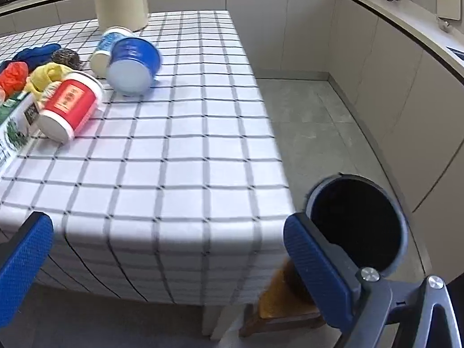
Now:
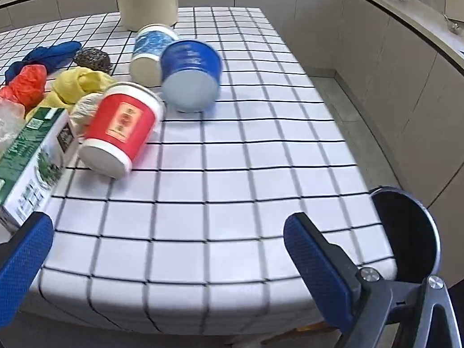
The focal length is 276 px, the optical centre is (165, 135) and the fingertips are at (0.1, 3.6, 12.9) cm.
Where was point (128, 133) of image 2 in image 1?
[70, 106]
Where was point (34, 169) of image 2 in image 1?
[3, 133]
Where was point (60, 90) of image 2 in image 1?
[34, 80]
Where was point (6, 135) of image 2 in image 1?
out of view
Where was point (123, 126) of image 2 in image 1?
[67, 101]
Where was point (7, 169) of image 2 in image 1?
out of view
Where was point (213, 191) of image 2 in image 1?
[133, 152]
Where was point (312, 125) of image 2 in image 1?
[238, 104]
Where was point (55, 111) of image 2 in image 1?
[25, 94]
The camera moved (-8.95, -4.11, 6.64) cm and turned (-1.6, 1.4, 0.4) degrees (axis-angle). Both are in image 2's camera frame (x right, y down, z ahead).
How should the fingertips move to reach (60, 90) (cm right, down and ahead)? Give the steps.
Same point in image 1: (34, 80)
Lens distortion: too large to triangulate
Estimated depth: about 33.9 cm
Right of the camera: about -13.8 cm
Down from the camera: about -5.9 cm
From the fingertips = (right, down, depth) - fingertips = (-13.8, -5.9, 33.9) - (0.1, 3.6, 12.9) = (-13.9, -9.5, 21.0) cm
Between the fingers? no
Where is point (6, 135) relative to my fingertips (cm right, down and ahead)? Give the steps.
Same point in image 1: out of view, so can't triangulate
Estimated depth: about 26.4 cm
Right of the camera: about -17.4 cm
Down from the camera: about 0.0 cm
From the fingertips = (right, down, depth) - fingertips = (-17.4, 0.0, 26.4) - (0.1, 3.6, 12.9) = (-17.5, -3.6, 13.5) cm
Between the fingers? no
